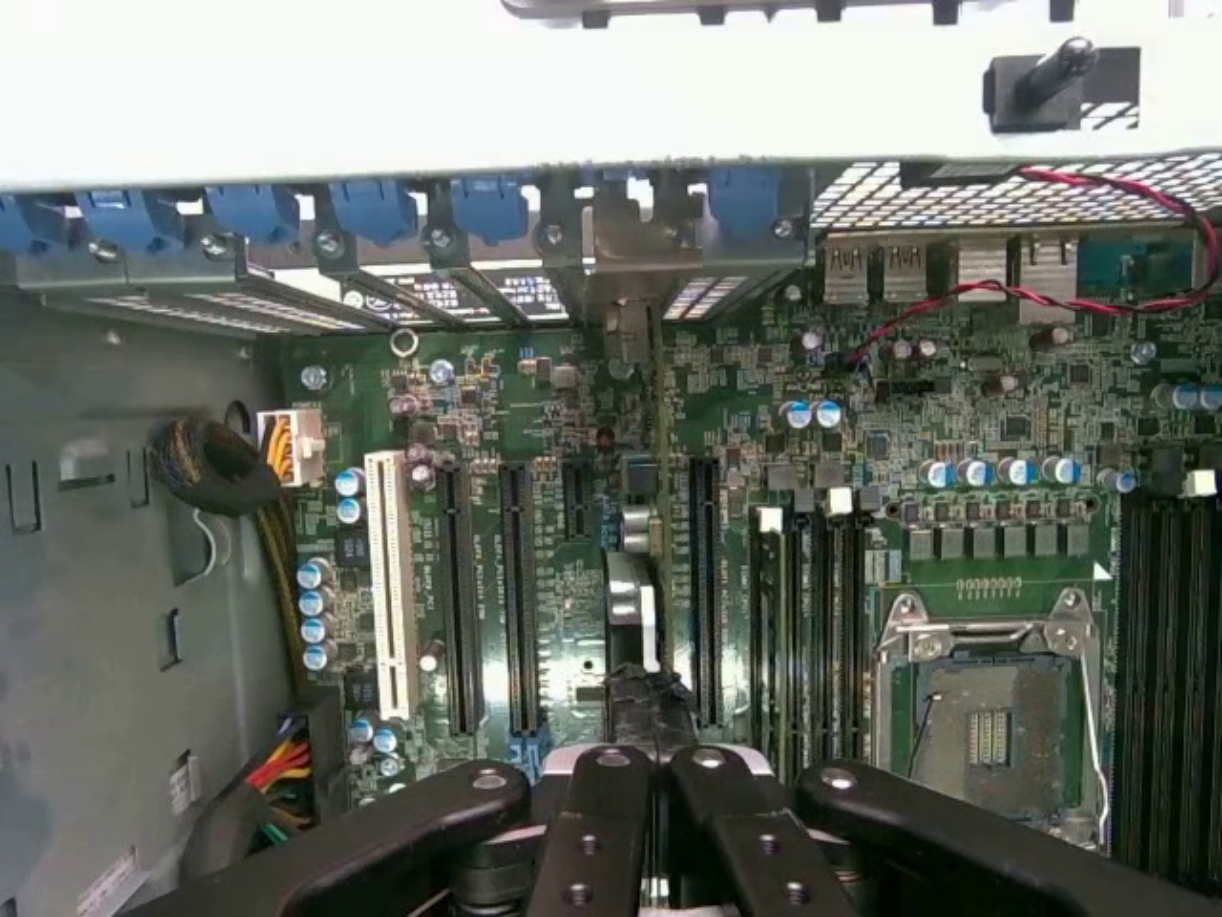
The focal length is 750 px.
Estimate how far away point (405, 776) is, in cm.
25.5
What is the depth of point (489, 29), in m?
0.091
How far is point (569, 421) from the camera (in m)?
0.245
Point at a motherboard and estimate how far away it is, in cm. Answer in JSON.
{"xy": [867, 553], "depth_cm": 24.9}
